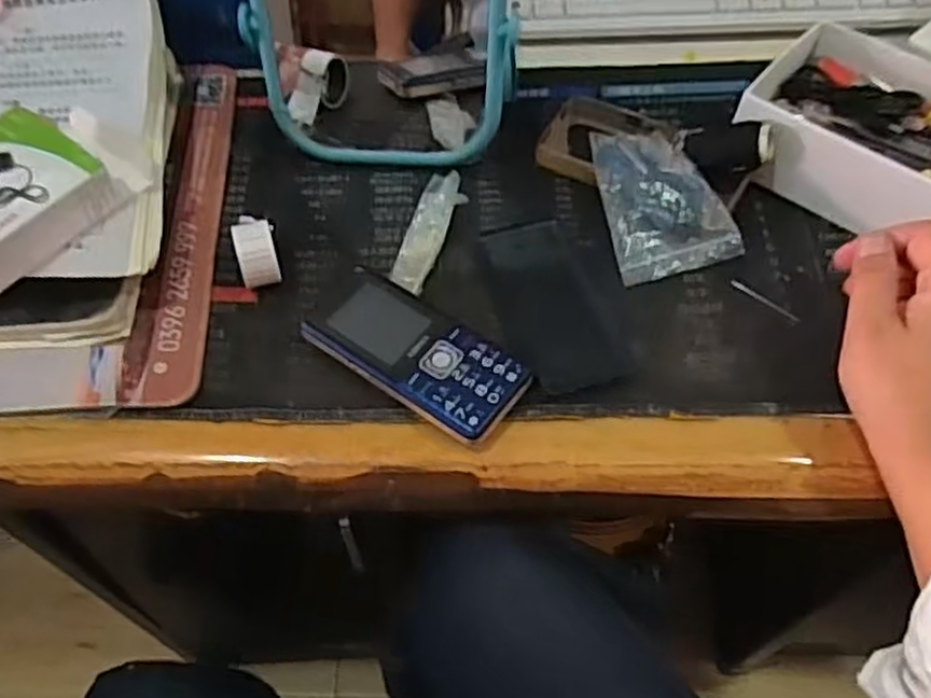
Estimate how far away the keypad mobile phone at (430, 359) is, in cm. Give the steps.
Edge pixels: (333, 307), (509, 414)
Physical span across the view ≈ 11.8 cm
Span in the image = √((509 - 333)² + (414 - 307)²) = 206 px
Focal length ≈ 760 px
Distance = focal length × physical span / span in the image = 760 × 11.8 / 206 = 43.5 cm
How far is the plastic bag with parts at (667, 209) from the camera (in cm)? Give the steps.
Edge pixels: (619, 132), (657, 282)
Physical span across the view ≈ 9.6 cm
Span in the image = √((657 - 619)² + (282 - 132)²) = 155 px
Distance = focal length × physical span / span in the image = 760 × 9.6 / 155 = 47.1 cm
